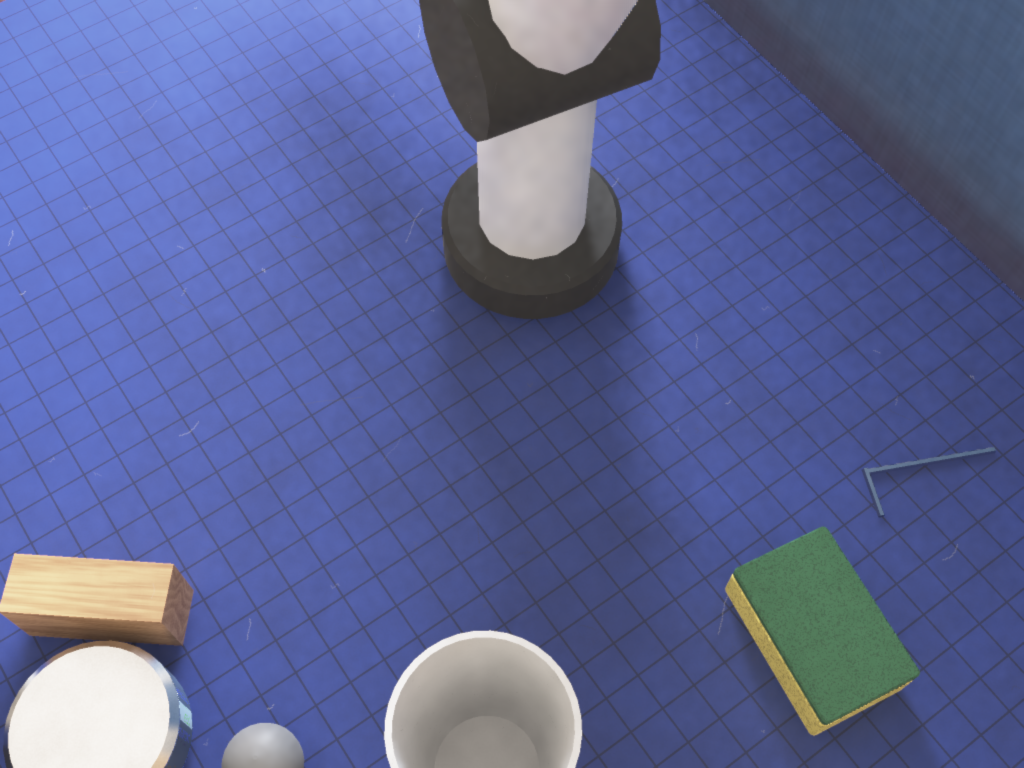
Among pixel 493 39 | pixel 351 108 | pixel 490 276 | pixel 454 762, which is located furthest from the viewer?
pixel 351 108

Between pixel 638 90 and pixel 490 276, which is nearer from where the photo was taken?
pixel 490 276

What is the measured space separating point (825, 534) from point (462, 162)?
338 millimetres

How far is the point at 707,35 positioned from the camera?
0.824 metres

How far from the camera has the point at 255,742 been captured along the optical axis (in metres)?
0.559

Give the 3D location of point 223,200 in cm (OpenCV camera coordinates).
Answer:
(-18.7, -11.9, 75.6)

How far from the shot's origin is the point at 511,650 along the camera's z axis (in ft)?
1.715

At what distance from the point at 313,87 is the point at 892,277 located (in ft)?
1.328

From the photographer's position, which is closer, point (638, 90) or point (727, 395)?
point (727, 395)

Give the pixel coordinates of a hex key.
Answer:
(915,464)

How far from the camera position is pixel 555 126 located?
1.940ft

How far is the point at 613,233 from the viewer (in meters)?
0.702

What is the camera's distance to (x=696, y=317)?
71.6cm

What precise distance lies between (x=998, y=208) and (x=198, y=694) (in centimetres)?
57.2

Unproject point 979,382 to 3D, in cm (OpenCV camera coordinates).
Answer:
(27.9, -0.1, 69.5)

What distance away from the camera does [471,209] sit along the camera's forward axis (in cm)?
71.0

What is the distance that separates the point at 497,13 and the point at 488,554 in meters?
0.288

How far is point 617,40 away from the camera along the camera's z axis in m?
0.546
